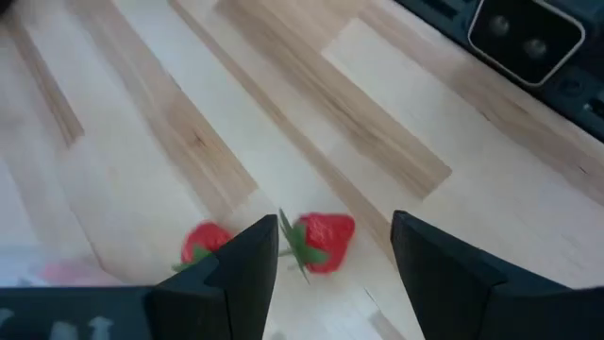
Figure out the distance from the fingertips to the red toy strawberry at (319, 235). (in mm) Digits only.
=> 38
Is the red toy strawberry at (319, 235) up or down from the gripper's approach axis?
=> down
